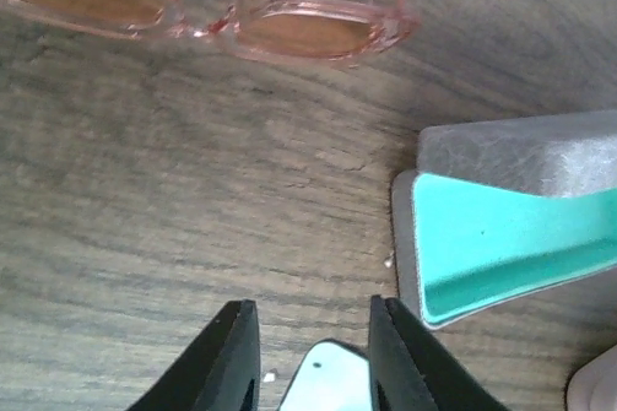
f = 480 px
Q: Along the direction of approach, how far does the grey lid near <567, 155> lie ahead of the tips (metres)? Return JSON.
A: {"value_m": 0.052}
Q: Which way is the grey lid near <567, 155> from the gripper, left or right? Return JSON.
A: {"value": "right"}
